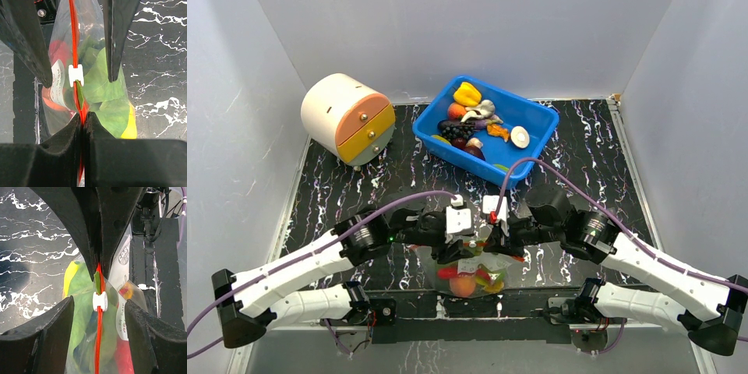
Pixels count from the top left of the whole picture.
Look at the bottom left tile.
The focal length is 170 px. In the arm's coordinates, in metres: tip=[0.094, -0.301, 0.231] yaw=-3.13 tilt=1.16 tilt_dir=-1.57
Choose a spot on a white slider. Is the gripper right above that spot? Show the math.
White slider: at (99, 301)
Where the gripper would land: (98, 303)
Offset right in the image ≈ 0.001 m
Offset up in the image ≈ -0.001 m
Image right, in the arm's axes = (cos(yaw), sin(yaw)) = (cos(-3.13), sin(-3.13)) = (-1.000, -0.012)
Image up, in the arm's axes = (-sin(yaw), cos(yaw)) = (0.012, -1.000)
Move = offset right * image right + offset up * image up = 0.001 * (-1.000, -0.012) + (-0.001) * (0.012, -1.000) = (-0.001, 0.001) m
New position = tip + move = (0.094, -0.301) + (-0.001, 0.001) = (0.093, -0.300) m
Length of the move = sqrt((-0.001)^2 + 0.001^2) = 0.001 m
Lined up (within 0.02 m)? 0.001 < 0.02, so yes
